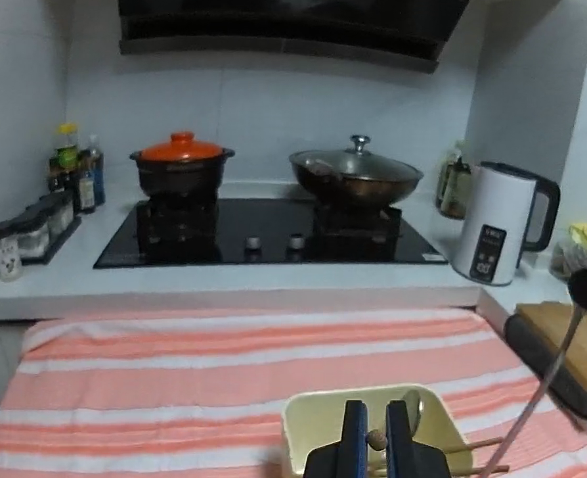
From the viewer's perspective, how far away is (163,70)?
1.064 m

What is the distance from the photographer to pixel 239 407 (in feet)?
1.642

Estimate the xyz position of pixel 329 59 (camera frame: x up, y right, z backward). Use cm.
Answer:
(53.2, 8.5, -111.5)

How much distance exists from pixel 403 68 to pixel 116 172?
0.911m

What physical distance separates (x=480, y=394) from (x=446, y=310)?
0.802 ft

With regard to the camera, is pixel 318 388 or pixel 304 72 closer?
pixel 318 388

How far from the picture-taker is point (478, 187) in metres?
0.748

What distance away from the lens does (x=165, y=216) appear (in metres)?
0.895

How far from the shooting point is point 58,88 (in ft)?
3.143

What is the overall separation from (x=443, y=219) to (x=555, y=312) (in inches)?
22.00

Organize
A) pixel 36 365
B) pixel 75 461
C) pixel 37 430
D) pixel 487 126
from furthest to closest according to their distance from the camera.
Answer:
pixel 487 126 → pixel 36 365 → pixel 37 430 → pixel 75 461

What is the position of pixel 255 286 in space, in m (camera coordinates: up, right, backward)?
(-0.081, -0.067, -0.702)

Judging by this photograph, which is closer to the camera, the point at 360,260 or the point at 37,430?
the point at 37,430

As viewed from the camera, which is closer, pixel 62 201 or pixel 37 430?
pixel 37 430

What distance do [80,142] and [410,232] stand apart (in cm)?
99.7

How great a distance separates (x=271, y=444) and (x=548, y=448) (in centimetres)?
37.4

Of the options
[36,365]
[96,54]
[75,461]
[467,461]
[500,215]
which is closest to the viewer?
[467,461]

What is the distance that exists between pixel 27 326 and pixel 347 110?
3.292 ft

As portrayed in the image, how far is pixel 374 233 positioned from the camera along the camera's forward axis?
0.957 m

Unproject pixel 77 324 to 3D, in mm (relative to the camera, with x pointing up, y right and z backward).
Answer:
(-126, -375, -615)

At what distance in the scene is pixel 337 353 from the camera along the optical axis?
0.620m

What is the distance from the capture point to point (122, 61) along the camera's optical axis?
103.1 centimetres

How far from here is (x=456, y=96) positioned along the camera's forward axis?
118.7 centimetres
